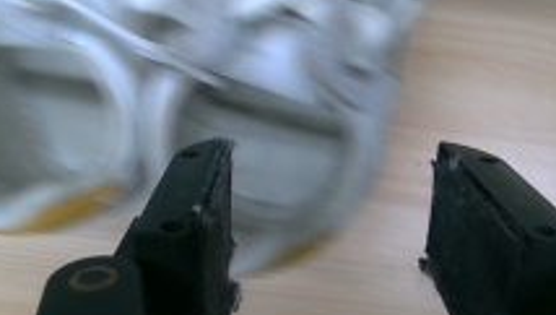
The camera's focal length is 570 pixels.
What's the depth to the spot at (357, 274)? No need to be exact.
211 millimetres
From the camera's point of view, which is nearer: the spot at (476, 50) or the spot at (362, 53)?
the spot at (362, 53)
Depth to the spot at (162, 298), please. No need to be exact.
78 millimetres
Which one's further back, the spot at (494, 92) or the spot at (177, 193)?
the spot at (494, 92)
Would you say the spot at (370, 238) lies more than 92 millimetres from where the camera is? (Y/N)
Y
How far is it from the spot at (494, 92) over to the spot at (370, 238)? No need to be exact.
67 millimetres
